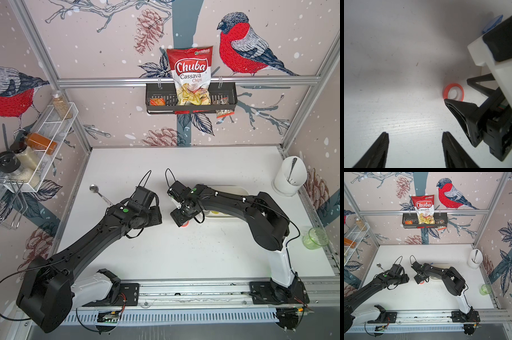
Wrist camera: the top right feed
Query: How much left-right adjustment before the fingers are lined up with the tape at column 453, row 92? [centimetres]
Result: Just about 8.7 cm to the right.
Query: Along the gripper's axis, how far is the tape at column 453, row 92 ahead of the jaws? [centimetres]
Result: It's 12.2 cm.
